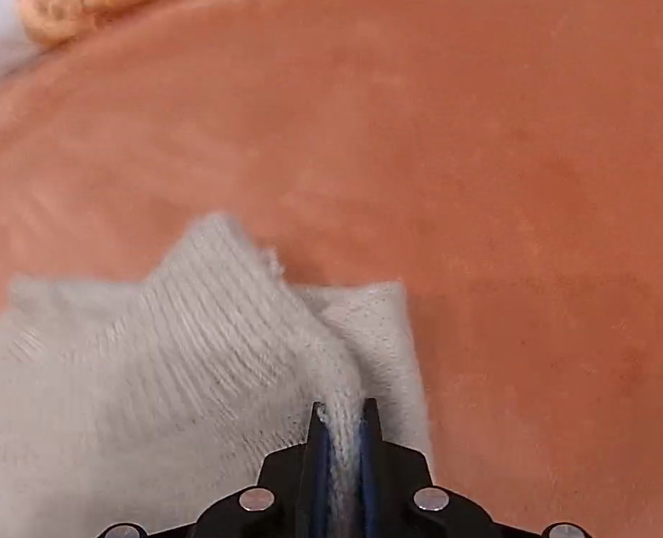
Checking: how far is the surface at (57, 506) from my camera right now, in mm? Leave out the unit. 118
Estimate how far from the lens the surface at (515, 190) is. Measure in mm. Leave out the unit. 178
Give me the range from the camera to the surface at (593, 330). Measure in mm. Leave out the unit. 131
depth of the surface at (329, 372)
Measure in mm. Leave out the unit. 114
depth check: the surface at (54, 257) vs the surface at (616, 159), which is farther surface at (54, 257)
What's the range from the camera to the surface at (603, 431), in mm? Leave out the unit. 110
